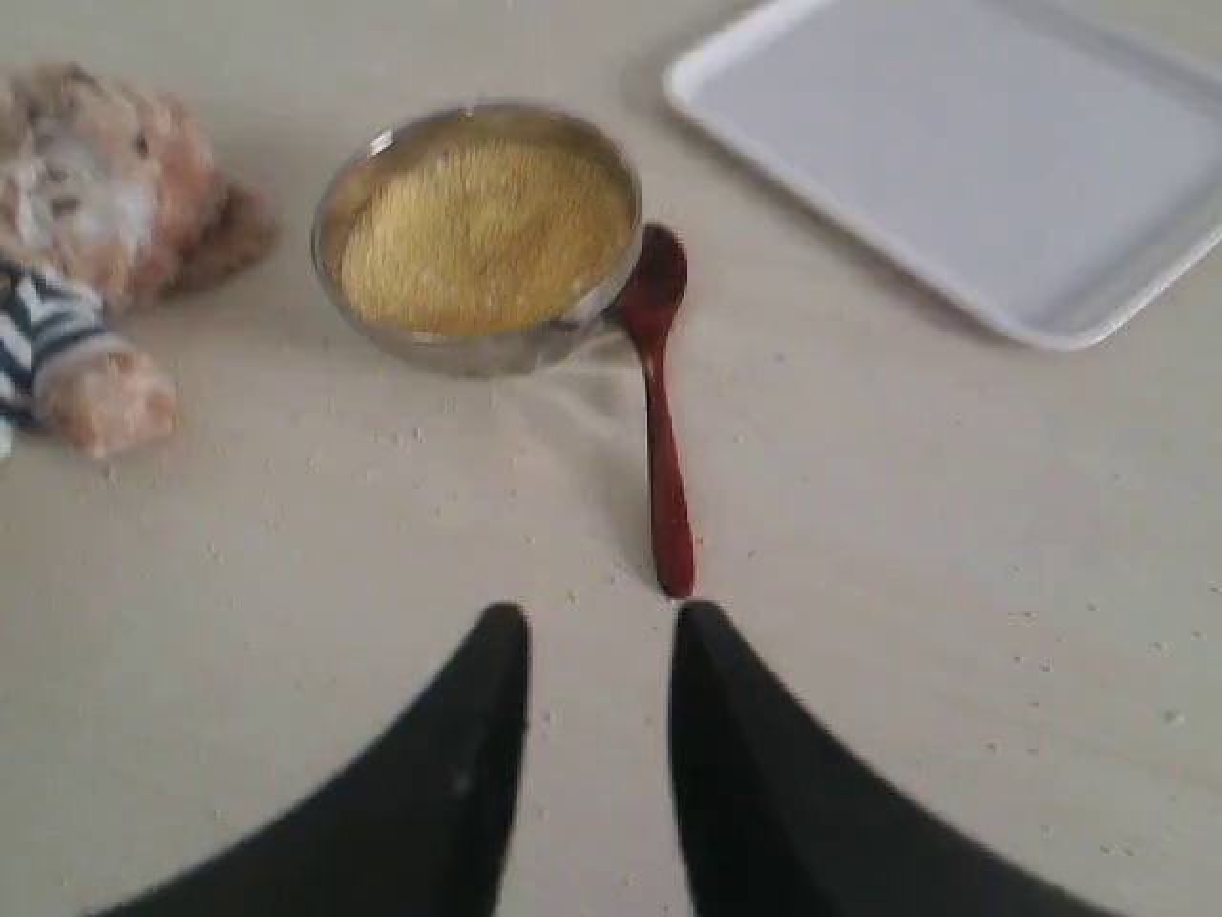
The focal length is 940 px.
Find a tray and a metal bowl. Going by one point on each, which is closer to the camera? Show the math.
Tray: pixel (1024, 153), depth ~ 45.2 cm
Metal bowl: pixel (531, 344), depth ~ 37.1 cm
Depths: 37.1 < 45.2
Closer: metal bowl
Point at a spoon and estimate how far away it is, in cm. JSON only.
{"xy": [646, 306], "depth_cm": 41.3}
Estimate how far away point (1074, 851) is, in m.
0.30
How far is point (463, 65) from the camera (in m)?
0.54
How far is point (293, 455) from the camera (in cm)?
40.9
